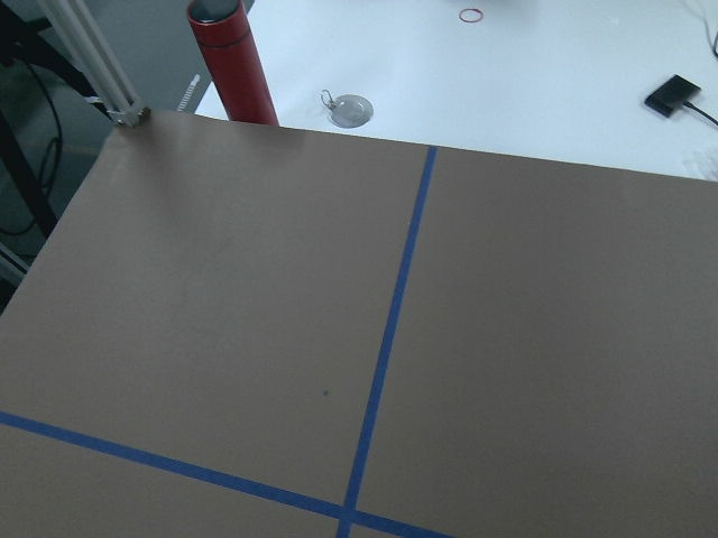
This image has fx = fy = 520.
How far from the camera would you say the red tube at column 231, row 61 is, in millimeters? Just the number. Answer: 597
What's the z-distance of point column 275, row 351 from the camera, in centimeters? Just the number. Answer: 49.5
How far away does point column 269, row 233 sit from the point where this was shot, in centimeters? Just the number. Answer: 56.2
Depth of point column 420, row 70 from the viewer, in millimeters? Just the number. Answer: 819
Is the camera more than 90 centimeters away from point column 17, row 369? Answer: no
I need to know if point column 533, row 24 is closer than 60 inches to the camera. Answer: yes
